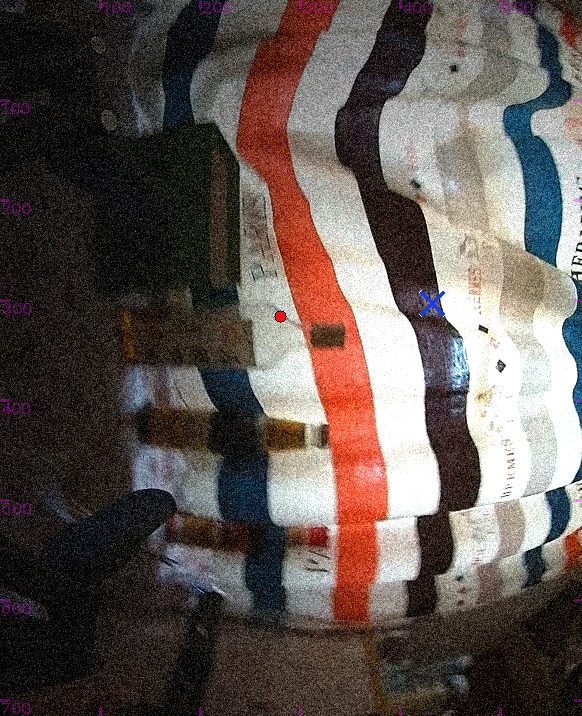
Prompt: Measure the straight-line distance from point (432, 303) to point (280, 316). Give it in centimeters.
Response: 19.4 cm

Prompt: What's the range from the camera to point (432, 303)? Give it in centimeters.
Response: 37.0 cm

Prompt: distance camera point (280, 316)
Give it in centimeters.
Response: 33.8 cm

